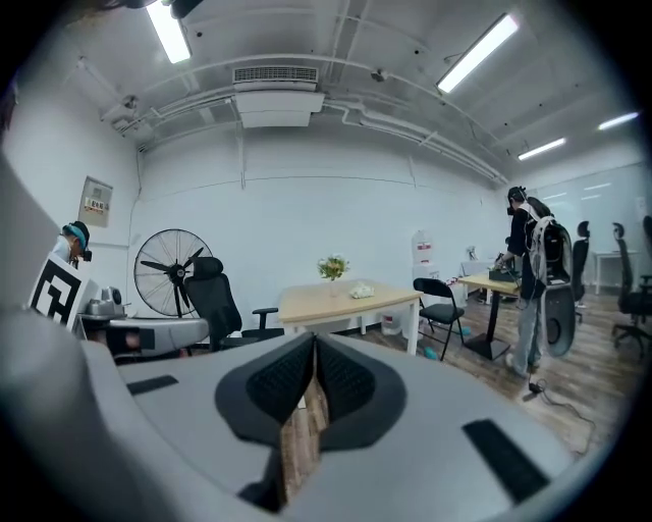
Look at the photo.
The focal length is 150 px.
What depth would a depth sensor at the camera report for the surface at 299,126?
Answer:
Close to 1.78 m.
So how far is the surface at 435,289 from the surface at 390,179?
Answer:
Around 1.68 m.
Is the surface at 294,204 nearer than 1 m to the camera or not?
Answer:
no
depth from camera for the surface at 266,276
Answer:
I'd say 1.71 m.
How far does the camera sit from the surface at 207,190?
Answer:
The camera is 1.56 m from the surface at 207,190.
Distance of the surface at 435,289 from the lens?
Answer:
Close to 1.19 m.
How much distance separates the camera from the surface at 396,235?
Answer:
Roughly 2.03 m from the viewpoint.
